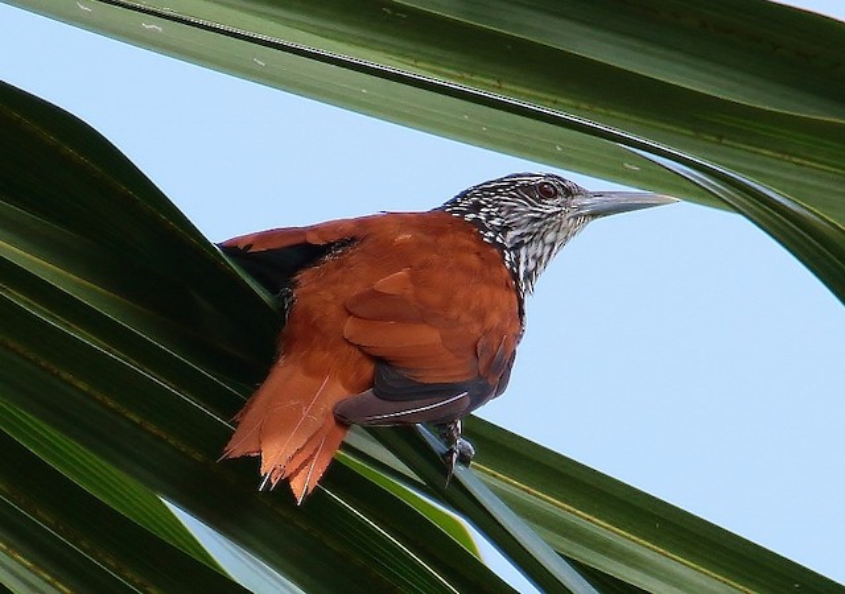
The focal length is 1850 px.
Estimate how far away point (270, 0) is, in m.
0.454
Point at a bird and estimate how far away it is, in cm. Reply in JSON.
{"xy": [400, 316], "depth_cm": 58.0}
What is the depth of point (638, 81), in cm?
41.7
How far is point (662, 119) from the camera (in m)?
0.424
